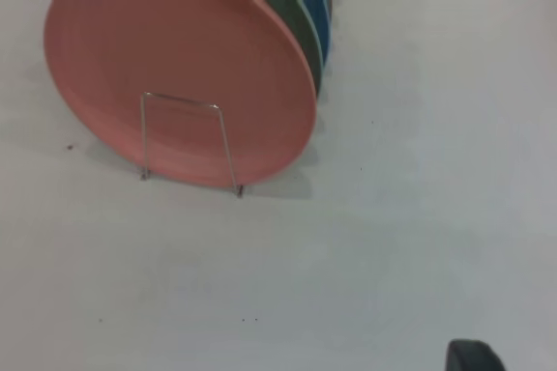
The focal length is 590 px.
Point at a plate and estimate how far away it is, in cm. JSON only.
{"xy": [206, 58], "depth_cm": 42.7}
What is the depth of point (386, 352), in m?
0.446
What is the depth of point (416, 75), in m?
0.601
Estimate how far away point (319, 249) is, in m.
0.488
